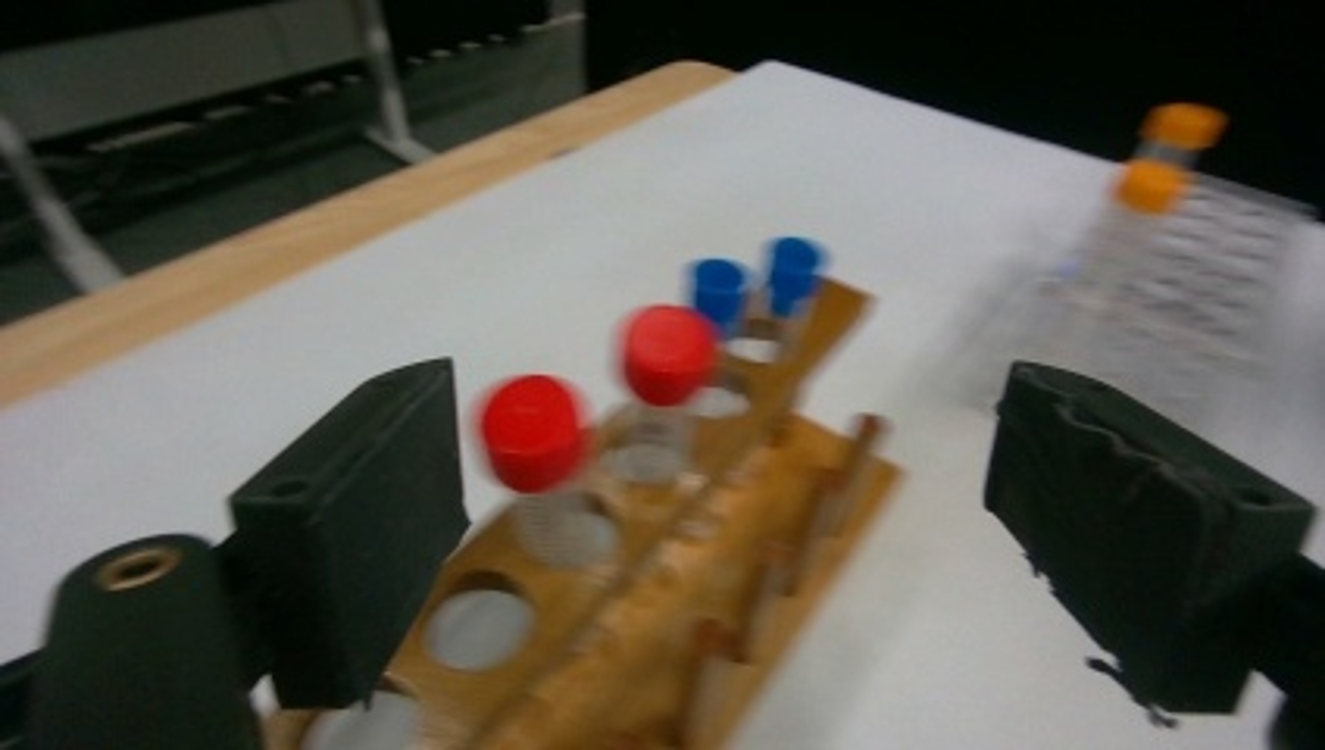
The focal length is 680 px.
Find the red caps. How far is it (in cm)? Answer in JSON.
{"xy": [529, 432], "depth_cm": 12.4}
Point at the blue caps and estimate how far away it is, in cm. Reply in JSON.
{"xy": [795, 267], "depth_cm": 18.4}
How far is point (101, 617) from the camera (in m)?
0.053
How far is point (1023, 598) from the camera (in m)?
0.247
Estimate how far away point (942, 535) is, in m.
0.266
